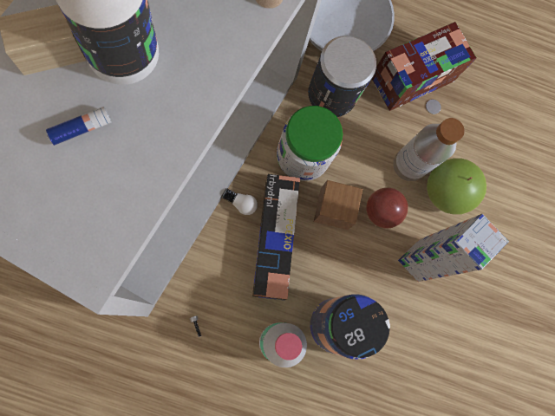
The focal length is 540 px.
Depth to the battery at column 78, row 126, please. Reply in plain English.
From the viewpoint of this photo, the battery at column 78, row 126 is 43.5 centimetres away.
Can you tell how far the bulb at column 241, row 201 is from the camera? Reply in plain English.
From where the picture was taken, the bulb at column 241, row 201 is about 72.7 centimetres away.
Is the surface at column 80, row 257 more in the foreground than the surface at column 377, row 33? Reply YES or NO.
YES
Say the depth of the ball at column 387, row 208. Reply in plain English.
The camera is separated from the ball at column 387, row 208 by 71.5 centimetres.
